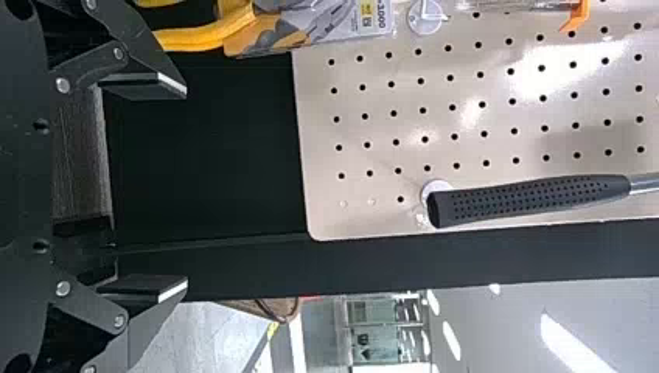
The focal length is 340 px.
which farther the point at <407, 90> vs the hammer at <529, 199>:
point at <407, 90>
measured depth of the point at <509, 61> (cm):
33
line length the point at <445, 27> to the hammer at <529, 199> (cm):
20
